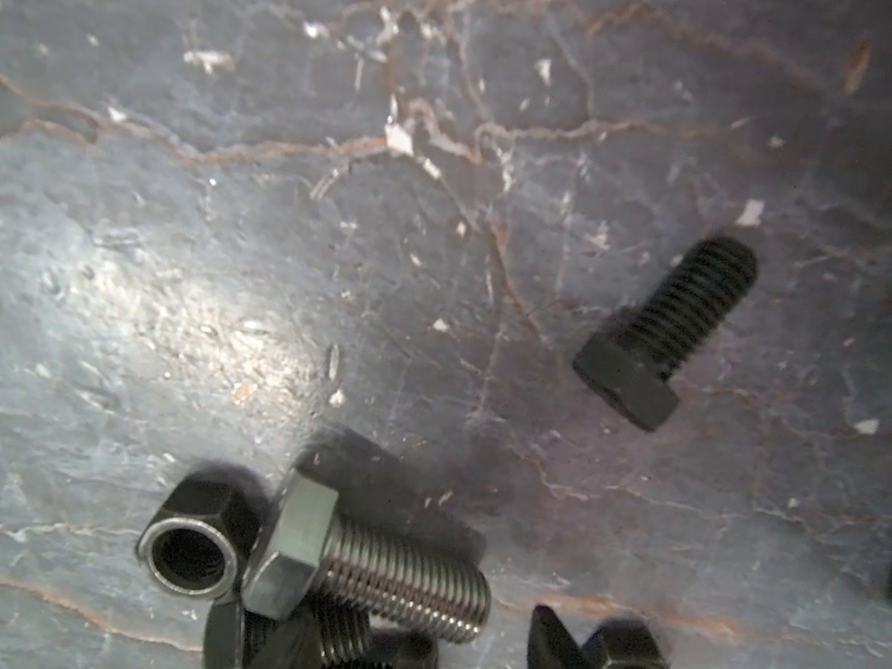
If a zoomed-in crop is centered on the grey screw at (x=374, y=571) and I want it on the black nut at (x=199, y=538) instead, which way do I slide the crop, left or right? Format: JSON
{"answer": "left"}
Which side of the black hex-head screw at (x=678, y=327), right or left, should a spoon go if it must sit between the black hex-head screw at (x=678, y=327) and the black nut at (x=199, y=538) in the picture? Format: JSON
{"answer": "left"}
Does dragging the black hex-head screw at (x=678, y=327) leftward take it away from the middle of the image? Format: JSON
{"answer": "no"}
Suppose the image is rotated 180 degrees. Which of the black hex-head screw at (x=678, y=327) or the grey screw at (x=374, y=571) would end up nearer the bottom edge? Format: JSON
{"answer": "the black hex-head screw"}
